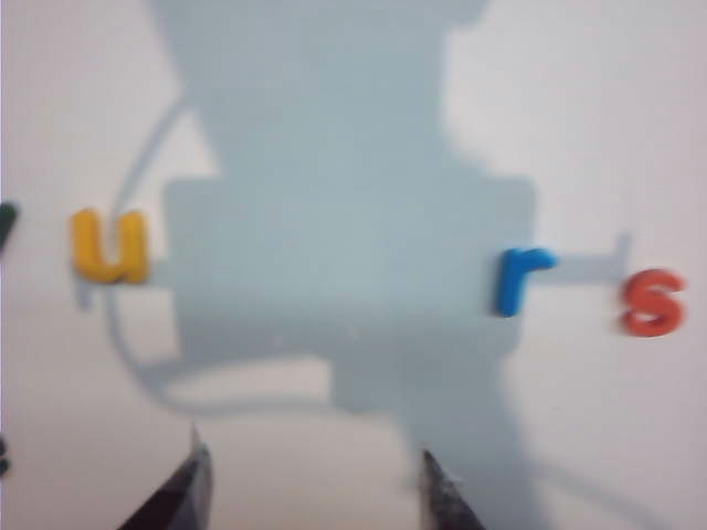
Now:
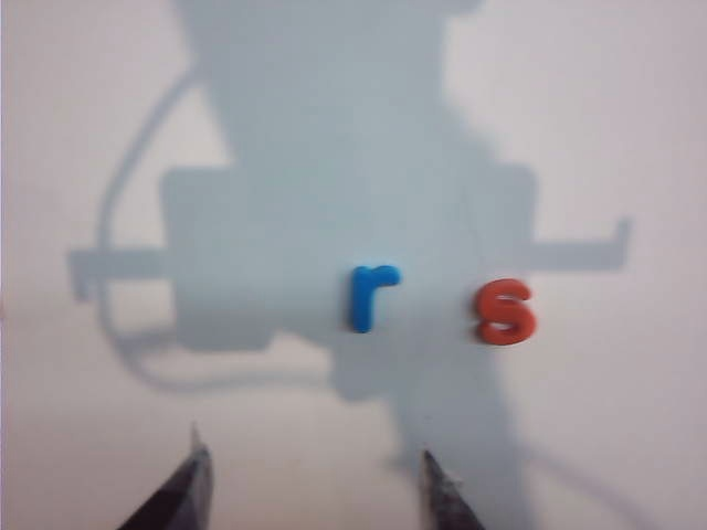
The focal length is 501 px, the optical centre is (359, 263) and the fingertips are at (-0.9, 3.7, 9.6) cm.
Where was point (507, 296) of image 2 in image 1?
[656, 286]
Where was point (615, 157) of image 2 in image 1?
out of view
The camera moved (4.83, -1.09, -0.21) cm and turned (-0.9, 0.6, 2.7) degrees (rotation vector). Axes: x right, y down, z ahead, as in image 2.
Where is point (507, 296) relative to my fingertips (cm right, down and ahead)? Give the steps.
In image 1: (656, 286)
Lens distortion: small
With the camera's turn undone = (656, 286) rotated by (0.9, -0.6, -2.7) degrees = (649, 264)
Parallax in x = 649 - 507 = 142 px
Pixels from centre = 649 - 359 = 290 px
Depth = (focal length * move right - pixels from centre * move ahead) / parallax = (501 * 4.83 - 290 * (-0.21)) / 142 = (2419.83 - (-60.9)) / 142 = 2480.73 / 142 = 17.5 cm
Right of the camera = (x - centre x) * depth / focal length = (507 - 359) * 17.5 / 501 = 5.2 cm
Down from the camera = (y - centre y) * depth / focal length = (296 - 263) * 17.5 / 501 = 1.2 cm
Offset = (right, down, depth) - fingertips = (5.2, 1.2, 17.5) - (-0.9, 3.7, 9.6) = (6.1, -2.5, 7.9) cm
Between the fingers? no
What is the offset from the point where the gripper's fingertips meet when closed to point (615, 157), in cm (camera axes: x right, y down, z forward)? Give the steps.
In image 1: out of view, so can't triangulate
Estimated depth: about 16.6 cm
Right of the camera = (x - centre x) * depth / focal length = (615 - 359) * 16.6 / 501 = 8.5 cm
Down from the camera = (y - centre y) * depth / focal length = (157 - 263) * 16.6 / 501 = -3.5 cm
Offset = (right, down, depth) - fingertips = (8.5, -3.5, 16.6) - (-0.9, 3.7, 9.6) = (9.4, -7.2, 7.0) cm
Between the fingers? no
